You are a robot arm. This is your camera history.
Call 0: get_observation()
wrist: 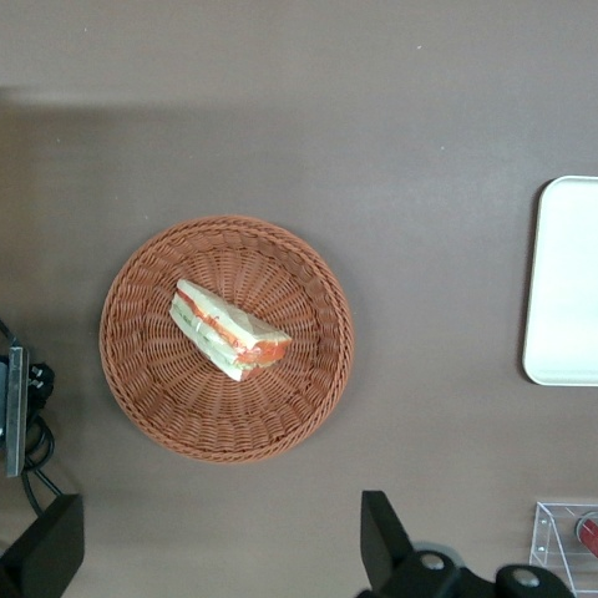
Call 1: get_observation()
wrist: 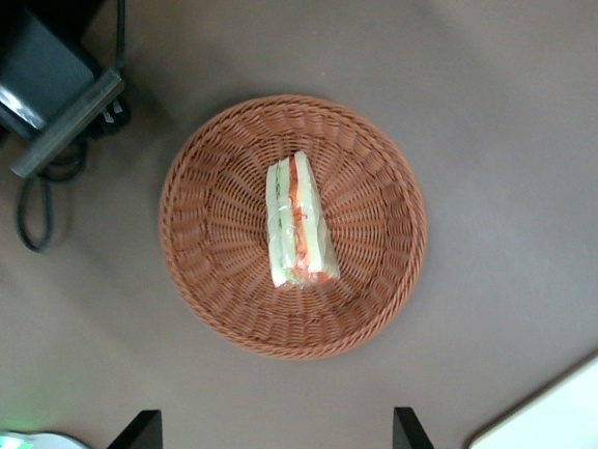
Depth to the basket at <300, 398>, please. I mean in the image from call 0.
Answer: 0.597 m.
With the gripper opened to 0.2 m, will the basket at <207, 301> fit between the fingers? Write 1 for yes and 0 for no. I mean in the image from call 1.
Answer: 0
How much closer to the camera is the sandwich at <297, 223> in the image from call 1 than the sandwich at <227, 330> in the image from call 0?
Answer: 0.116 m.
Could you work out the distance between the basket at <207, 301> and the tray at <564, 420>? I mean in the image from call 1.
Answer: 0.488 m.
